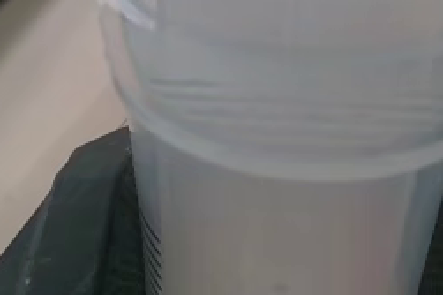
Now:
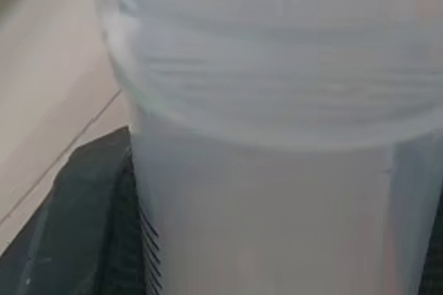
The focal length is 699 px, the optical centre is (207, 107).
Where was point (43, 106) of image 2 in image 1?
[64, 121]
